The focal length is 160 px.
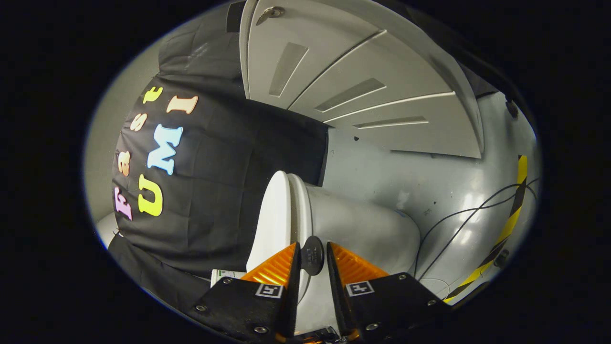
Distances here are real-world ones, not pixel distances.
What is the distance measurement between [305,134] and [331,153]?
0.271 m

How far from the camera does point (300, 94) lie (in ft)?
0.915

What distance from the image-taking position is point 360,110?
27.8 centimetres

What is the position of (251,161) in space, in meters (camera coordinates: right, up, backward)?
(-0.417, 0.130, -1.011)

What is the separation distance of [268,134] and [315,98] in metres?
0.861

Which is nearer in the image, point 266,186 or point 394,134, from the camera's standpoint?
point 394,134

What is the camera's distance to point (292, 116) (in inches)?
44.86

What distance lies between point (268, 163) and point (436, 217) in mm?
1030

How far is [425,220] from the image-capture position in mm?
462

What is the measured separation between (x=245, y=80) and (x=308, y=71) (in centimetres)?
15.2

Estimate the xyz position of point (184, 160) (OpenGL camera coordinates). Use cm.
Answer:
(-88.2, 13.9, -81.6)

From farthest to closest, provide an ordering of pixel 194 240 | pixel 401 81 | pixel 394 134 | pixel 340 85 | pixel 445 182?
pixel 194 240
pixel 445 182
pixel 394 134
pixel 340 85
pixel 401 81

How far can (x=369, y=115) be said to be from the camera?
0.289 metres

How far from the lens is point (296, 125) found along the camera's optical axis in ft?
3.794

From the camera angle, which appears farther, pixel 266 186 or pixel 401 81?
pixel 266 186

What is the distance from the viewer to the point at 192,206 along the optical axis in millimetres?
830

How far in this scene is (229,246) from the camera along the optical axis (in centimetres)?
90.7

